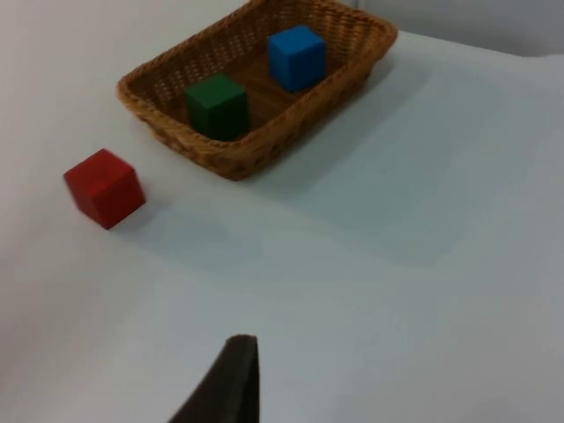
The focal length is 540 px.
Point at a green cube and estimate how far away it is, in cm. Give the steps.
Pixel: (218, 106)
Endpoints: (188, 111), (248, 104)
Span in the image = √((248 − 188)² + (111 − 104)²) = 60 px
Physical span ≈ 6.6 cm
Depth = focal length × physical span / span in the image = 540 × 6.6 / 60 = 59.4 cm
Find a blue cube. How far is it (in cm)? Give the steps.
Pixel: (297, 57)
Endpoints: (297, 25), (297, 91)
Span in the image = 91 − 25 = 66 px
Physical span ≈ 7.5 cm
Depth = focal length × physical span / span in the image = 540 × 7.5 / 66 = 61.4 cm
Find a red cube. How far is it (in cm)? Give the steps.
Pixel: (104, 187)
Endpoints: (86, 159), (125, 218)
Span in the image = √((125 − 86)² + (218 − 159)²) = 71 px
Physical span ≈ 6.7 cm
Depth = focal length × physical span / span in the image = 540 × 6.7 / 71 = 51.0 cm
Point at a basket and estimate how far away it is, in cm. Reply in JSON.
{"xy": [239, 159], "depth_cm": 50.3}
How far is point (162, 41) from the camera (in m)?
0.76
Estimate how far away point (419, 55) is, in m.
0.70
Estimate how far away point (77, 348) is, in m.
0.44
